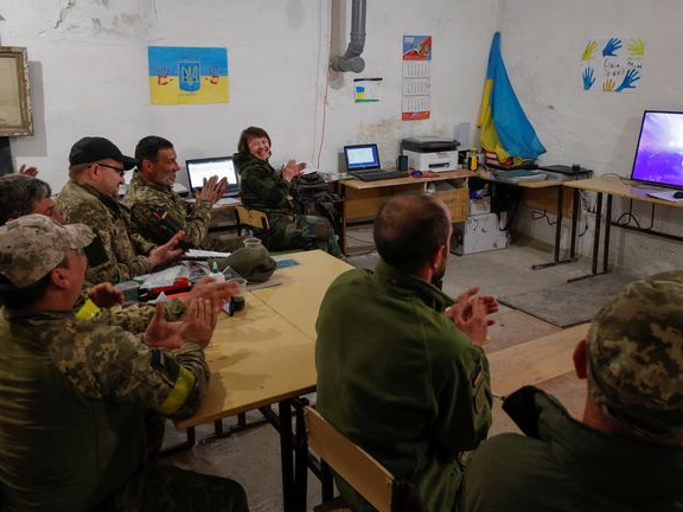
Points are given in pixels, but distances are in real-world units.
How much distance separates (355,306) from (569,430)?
0.72 metres

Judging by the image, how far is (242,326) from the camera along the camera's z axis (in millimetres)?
2339

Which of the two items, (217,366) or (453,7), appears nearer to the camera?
(217,366)

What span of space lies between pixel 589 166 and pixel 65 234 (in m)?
5.13

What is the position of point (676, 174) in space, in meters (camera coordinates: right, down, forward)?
(2.46, -0.60, 4.78)

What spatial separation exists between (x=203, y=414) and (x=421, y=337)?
0.66 metres

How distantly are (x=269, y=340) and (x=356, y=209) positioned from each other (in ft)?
12.7

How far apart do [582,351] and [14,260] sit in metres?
1.21

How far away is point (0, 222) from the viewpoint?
2.45 m

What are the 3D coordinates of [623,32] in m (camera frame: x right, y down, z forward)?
(2.27, -1.80, 5.27)

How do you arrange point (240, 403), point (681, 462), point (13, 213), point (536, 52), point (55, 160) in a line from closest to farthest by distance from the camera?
1. point (681, 462)
2. point (240, 403)
3. point (13, 213)
4. point (55, 160)
5. point (536, 52)

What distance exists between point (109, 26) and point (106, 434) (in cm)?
400

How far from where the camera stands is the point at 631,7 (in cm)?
519

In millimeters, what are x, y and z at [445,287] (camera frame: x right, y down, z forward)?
(817, 247, 5188)

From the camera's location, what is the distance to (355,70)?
5750mm

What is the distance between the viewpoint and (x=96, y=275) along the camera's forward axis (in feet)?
8.87

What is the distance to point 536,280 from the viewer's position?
5354mm

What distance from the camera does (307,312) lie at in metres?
2.47

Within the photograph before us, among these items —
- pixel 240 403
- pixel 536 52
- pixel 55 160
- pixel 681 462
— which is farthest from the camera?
pixel 536 52

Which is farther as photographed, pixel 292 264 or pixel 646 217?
pixel 646 217

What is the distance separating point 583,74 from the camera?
568 centimetres

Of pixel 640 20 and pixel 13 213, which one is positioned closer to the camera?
pixel 13 213

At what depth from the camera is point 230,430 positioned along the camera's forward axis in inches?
121
